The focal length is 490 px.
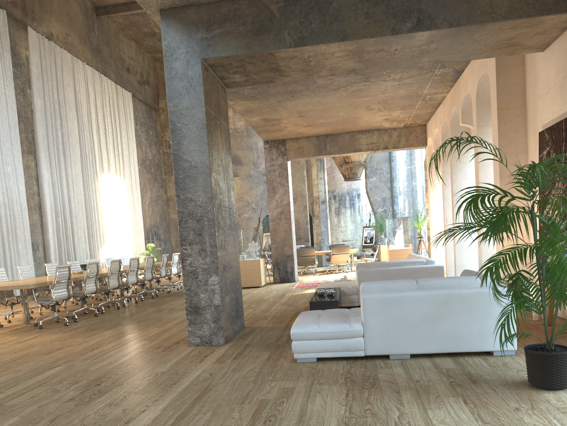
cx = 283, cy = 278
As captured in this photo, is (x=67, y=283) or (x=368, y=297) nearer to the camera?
(x=368, y=297)

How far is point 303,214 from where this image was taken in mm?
20061

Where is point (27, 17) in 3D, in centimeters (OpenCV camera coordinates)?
(-848, -864, 1611)

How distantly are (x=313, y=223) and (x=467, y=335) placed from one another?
74.5 ft

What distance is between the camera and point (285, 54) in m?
5.49

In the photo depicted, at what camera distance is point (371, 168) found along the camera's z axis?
19.0 m

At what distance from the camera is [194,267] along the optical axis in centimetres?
570

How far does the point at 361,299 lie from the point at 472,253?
6125 millimetres

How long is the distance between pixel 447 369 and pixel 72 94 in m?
18.6

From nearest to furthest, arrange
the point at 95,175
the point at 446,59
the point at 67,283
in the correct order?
the point at 446,59, the point at 67,283, the point at 95,175

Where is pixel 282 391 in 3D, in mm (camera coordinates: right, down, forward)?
(-6, 881, 3803)

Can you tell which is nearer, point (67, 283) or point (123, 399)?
point (123, 399)

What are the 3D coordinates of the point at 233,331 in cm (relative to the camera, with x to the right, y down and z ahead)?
(-63, 67, 621)

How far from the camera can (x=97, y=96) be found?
20.0 meters

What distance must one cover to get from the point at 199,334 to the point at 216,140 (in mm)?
2343

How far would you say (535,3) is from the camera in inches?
196

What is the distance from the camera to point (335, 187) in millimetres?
26128

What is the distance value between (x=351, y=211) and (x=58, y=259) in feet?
49.6

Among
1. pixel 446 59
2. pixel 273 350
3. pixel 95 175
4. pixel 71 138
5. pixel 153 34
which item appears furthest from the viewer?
pixel 153 34

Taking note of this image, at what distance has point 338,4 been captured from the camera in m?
5.23

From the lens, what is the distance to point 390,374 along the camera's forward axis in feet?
13.3

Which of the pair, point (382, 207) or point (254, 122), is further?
point (382, 207)

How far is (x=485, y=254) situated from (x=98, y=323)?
6.51 meters
